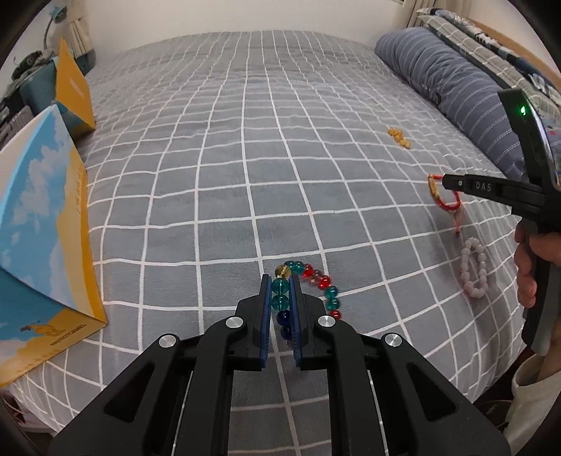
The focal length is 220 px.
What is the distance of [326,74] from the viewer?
48.0 cm

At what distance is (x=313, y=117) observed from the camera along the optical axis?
11.67 inches

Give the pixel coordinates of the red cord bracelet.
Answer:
[452,207]

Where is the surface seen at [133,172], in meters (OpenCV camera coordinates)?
(-0.168, -0.066, 0.201)

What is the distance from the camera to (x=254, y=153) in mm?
227

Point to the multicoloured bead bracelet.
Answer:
[317,280]

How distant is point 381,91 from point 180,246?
62.3cm

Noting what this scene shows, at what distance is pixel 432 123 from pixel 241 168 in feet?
1.63

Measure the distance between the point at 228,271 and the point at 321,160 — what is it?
15.7 cm

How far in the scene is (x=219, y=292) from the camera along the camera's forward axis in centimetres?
14.8

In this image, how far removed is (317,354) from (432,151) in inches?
15.27

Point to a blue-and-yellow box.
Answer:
(38,228)

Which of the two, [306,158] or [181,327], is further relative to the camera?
[306,158]

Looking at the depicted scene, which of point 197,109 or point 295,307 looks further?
point 197,109

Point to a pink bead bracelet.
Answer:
[474,268]

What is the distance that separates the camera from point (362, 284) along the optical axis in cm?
15.9

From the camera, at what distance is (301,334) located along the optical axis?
69mm

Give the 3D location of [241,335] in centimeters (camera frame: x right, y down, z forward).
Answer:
(-1.3, 3.7, 6.9)

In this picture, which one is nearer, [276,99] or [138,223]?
[138,223]

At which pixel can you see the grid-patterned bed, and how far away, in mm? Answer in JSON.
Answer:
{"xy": [228, 175], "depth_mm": 206}

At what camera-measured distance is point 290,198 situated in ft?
0.64

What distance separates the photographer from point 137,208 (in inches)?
6.94
